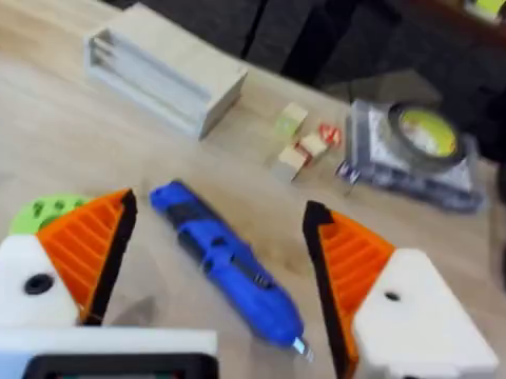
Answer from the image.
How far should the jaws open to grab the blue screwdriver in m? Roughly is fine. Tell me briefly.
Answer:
The blue screwdriver: about 0.05 metres.
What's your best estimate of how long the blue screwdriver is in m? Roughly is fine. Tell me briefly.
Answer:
I'd guess 0.21 metres.
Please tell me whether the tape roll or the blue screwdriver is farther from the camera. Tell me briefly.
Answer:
I'd go with the tape roll.
